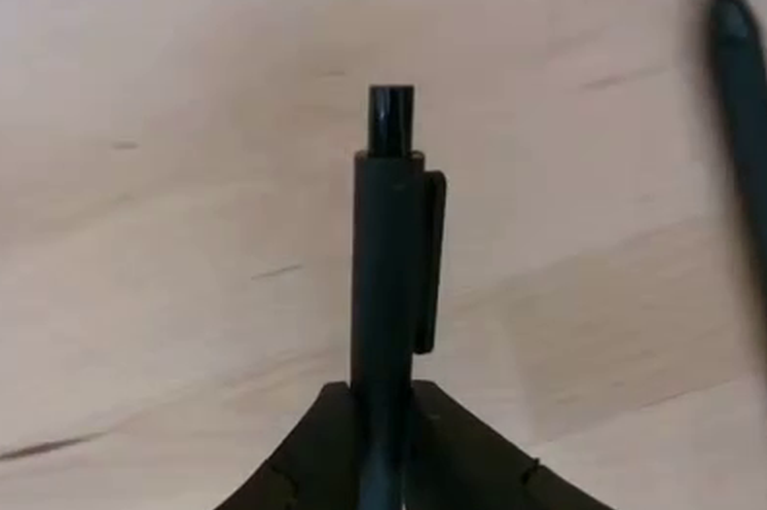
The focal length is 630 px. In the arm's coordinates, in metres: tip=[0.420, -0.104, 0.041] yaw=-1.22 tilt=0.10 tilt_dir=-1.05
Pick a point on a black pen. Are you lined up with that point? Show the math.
Black pen: pixel (386, 236)
Where the gripper would land: (328, 318)
Offset right in the picture ~ 0.002 m
Offset up in the picture ~ 0.032 m
Picture right, in the arm's axes = (cos(yaw), sin(yaw)) = (cos(-1.22), sin(-1.22)) = (0.344, -0.939)
Picture up, in the arm's axes = (-sin(yaw), cos(yaw)) = (0.939, 0.344)
Move = offset right * picture right + offset up * picture up = 0.002 * (0.344, -0.939) + 0.032 * (0.939, 0.344) = (0.031, 0.009) m
New position = tip + move = (0.420, -0.104) + (0.031, 0.009) = (0.451, -0.095) m
Length of the move = sqrt(0.031**2 + 0.009**2) = 0.032 m
Lined up (within 0.02 m)? 0.032 >= 0.02, so no
